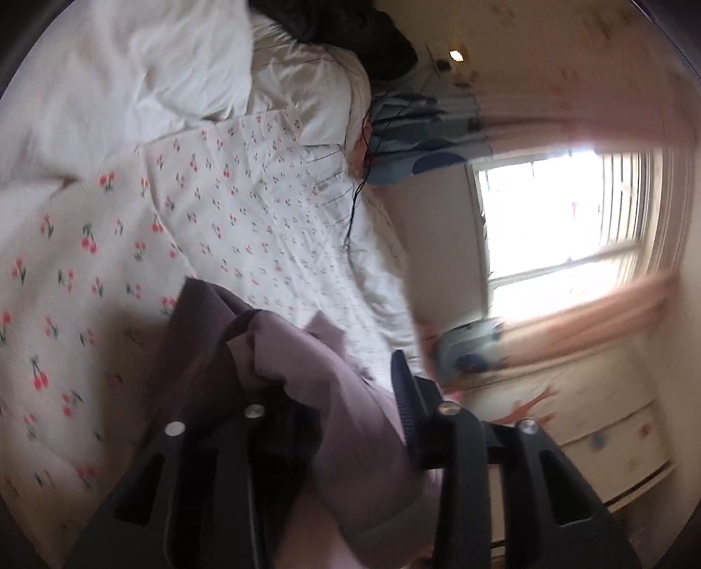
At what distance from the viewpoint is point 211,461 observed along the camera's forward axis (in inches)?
2.45

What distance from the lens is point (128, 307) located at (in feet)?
0.436

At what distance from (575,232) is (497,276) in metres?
0.580

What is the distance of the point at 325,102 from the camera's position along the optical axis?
17.49 inches

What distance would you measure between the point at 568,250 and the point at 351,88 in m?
1.419

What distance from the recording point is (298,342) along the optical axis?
0.340 ft

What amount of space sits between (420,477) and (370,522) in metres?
0.024

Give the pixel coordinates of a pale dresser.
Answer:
(591, 429)

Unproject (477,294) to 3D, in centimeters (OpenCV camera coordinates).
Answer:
(62.6, 0.3, 123.6)

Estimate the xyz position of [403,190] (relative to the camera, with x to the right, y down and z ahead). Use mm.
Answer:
(196, -388, 947)

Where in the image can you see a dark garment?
(350,31)

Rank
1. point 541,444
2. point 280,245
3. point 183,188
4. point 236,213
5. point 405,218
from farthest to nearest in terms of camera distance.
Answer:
point 405,218 → point 280,245 → point 236,213 → point 183,188 → point 541,444

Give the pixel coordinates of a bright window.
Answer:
[557,223]

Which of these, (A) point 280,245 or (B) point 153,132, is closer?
(B) point 153,132

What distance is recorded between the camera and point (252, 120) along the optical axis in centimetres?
30.7

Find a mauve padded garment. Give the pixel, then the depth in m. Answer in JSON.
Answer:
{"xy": [342, 420], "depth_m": 0.085}

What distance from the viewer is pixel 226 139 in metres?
0.255

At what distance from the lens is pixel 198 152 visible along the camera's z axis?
20.7 centimetres

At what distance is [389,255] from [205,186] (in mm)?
776

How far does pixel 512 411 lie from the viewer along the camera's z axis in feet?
4.651

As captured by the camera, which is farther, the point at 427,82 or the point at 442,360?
the point at 442,360
